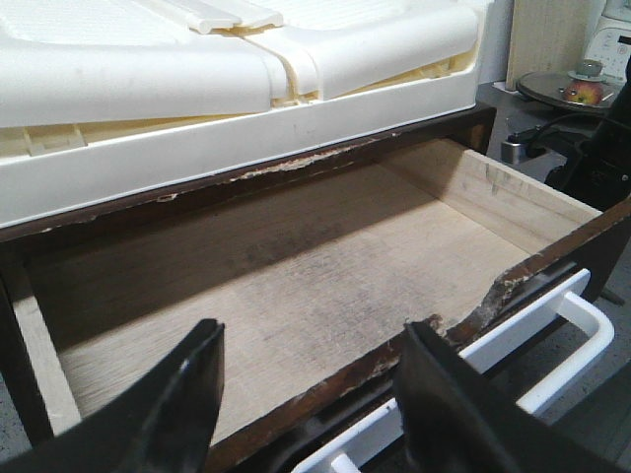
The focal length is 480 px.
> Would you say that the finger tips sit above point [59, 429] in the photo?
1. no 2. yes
2
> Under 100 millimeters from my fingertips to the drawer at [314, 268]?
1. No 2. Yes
1
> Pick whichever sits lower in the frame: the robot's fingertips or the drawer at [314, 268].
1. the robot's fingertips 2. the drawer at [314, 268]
1
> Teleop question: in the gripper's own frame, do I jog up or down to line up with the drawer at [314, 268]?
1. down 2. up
1
